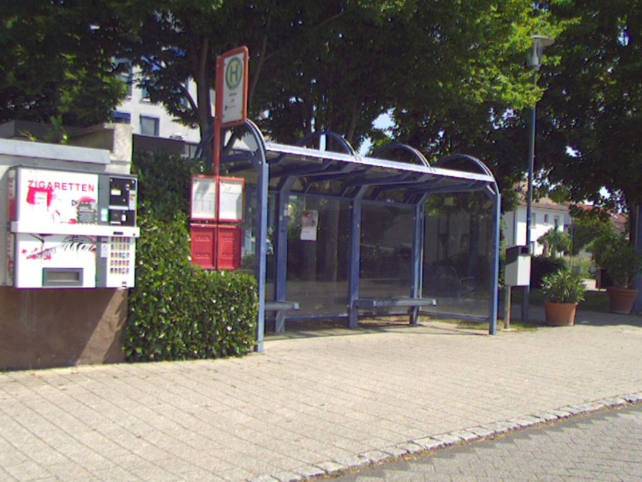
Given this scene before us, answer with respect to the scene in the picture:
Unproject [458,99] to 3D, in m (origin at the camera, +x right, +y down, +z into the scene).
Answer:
(2.30, -2.29, 12.97)

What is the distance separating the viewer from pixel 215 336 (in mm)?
7939

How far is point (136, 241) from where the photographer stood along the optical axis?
7605 mm

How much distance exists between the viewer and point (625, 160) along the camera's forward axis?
620 inches

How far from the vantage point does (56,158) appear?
6997 mm

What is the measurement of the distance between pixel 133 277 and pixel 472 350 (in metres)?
4.28

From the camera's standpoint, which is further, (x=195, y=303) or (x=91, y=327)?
(x=195, y=303)

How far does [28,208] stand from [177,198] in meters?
1.95

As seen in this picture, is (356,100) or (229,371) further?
(356,100)

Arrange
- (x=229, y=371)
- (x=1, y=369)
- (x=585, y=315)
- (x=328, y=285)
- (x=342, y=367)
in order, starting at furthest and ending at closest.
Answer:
(x=585, y=315), (x=328, y=285), (x=342, y=367), (x=229, y=371), (x=1, y=369)

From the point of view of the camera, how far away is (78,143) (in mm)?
7921

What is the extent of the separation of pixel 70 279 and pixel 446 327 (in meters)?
6.66

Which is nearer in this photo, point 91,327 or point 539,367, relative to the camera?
point 91,327

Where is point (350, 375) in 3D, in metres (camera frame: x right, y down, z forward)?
(0.28, 1.25, 7.36)

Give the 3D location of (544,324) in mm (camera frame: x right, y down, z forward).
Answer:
(3779, 1354, 13000)

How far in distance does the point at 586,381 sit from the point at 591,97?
1138 centimetres

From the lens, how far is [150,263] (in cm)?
761

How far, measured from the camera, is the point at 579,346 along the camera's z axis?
10333 mm

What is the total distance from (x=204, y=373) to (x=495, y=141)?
1087 centimetres

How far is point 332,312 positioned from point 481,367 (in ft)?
11.2

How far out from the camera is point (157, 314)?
296 inches

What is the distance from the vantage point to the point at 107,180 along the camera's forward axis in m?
6.97

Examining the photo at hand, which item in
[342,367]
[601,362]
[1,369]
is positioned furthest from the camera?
[601,362]
